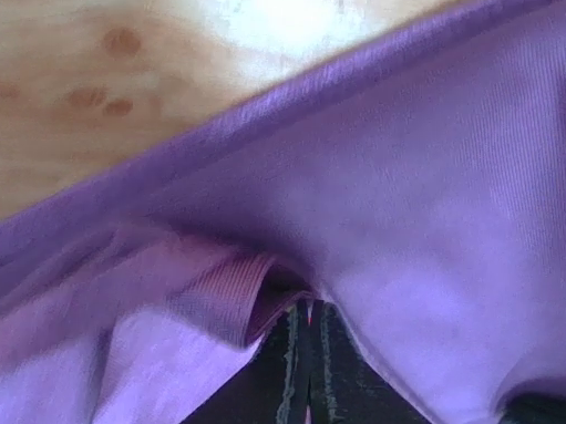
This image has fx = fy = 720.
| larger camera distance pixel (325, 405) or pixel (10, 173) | Pixel (10, 173). |
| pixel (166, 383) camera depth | 15.6 centimetres. |
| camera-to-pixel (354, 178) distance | 13.8 centimetres. |
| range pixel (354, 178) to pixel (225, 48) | 3.9 centimetres. |
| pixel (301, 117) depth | 12.7 centimetres. |
